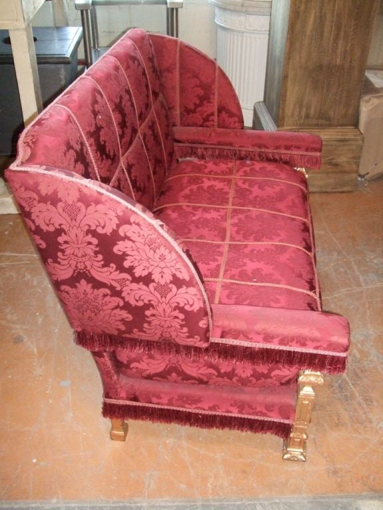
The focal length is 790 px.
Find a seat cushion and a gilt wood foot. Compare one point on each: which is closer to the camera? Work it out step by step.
Seat cushion: pixel (245, 230), depth ≈ 327.9 cm
Gilt wood foot: pixel (302, 416), depth ≈ 287.1 cm
Depths: 287.1 < 327.9
Closer to the camera: gilt wood foot
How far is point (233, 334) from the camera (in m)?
2.595
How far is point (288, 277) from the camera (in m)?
3.015
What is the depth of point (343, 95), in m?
4.490
